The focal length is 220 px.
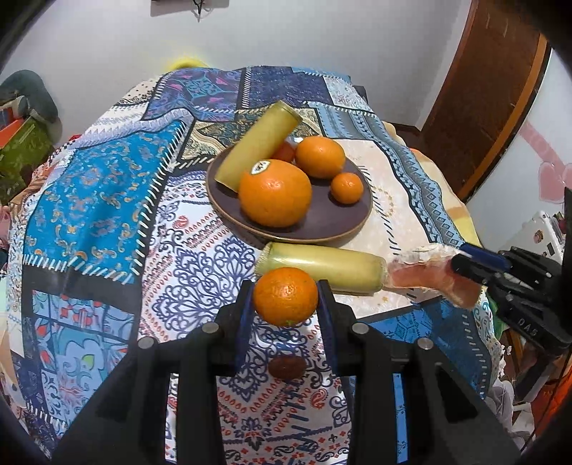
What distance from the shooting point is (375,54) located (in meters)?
1.086

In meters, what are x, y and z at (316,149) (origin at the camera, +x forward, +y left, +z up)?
(0.241, -0.034, 0.093)

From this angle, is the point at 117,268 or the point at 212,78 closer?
the point at 117,268

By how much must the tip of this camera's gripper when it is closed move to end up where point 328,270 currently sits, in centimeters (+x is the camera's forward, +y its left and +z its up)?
(4.4, -3.4, 0.3)

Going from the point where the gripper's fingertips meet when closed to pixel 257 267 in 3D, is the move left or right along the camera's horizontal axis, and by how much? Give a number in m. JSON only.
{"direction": "left", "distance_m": 0.024}

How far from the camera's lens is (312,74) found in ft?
1.571

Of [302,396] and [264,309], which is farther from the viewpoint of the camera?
[302,396]

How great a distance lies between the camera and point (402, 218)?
266 mm

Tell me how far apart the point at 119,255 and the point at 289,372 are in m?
0.190

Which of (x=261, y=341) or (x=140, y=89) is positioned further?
(x=140, y=89)

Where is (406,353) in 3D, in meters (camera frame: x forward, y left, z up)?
(0.063, -0.044, -0.045)

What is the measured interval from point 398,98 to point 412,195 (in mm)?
1794

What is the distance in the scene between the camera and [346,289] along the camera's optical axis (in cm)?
17.8

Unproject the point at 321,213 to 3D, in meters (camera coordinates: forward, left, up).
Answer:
(0.237, -0.038, 0.019)

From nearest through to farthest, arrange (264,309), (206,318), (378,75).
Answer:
(264,309) < (206,318) < (378,75)

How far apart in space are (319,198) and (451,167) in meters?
1.987

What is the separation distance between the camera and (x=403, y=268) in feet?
0.600

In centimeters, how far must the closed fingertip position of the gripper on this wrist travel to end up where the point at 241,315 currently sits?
4.7

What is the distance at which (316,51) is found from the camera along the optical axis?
40.21 inches

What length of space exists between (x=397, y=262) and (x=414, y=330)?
75 mm

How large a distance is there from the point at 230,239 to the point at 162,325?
10.1 centimetres

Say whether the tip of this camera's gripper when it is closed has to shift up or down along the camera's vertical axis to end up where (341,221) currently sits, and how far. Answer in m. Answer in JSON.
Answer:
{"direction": "up", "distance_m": 0.044}

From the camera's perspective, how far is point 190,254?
0.601 feet

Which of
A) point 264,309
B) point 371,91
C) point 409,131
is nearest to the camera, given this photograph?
point 264,309

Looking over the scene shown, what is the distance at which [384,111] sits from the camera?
1584 mm

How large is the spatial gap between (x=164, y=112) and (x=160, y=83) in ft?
0.428

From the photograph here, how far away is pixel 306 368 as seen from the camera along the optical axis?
0.147 meters
